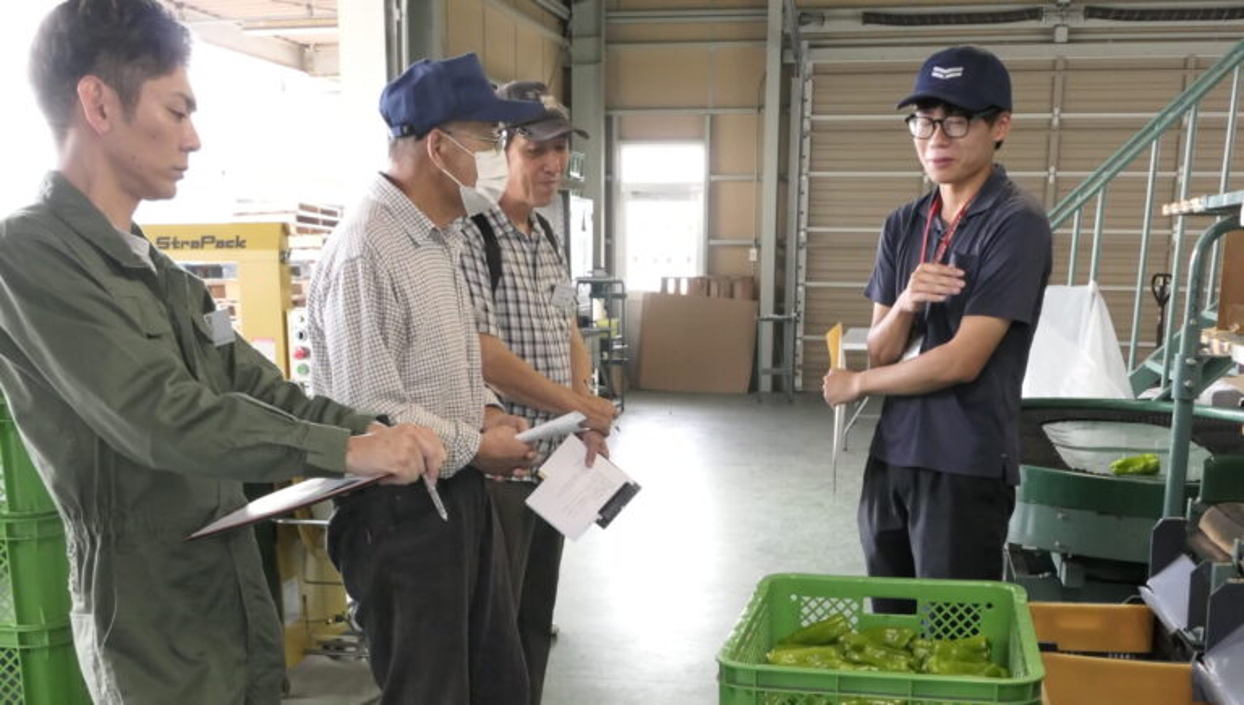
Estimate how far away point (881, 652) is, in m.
1.24
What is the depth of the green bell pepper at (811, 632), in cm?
128.4
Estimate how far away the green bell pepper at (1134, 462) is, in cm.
252.1
